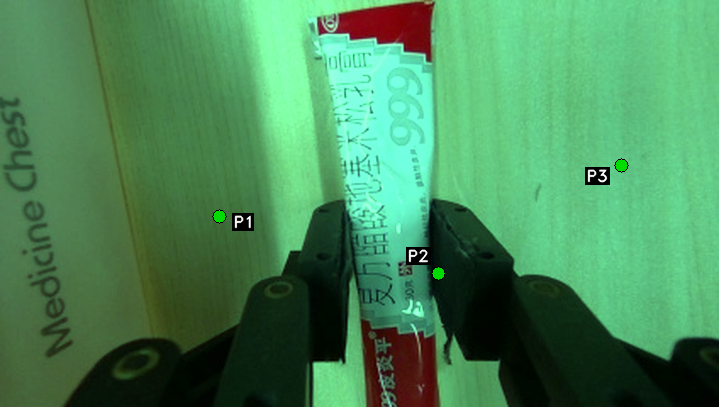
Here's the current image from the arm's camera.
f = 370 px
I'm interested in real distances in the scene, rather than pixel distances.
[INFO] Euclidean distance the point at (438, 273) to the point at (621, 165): 6.7 cm
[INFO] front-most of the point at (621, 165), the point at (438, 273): The point at (438, 273)
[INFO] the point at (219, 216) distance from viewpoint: 11.4 cm
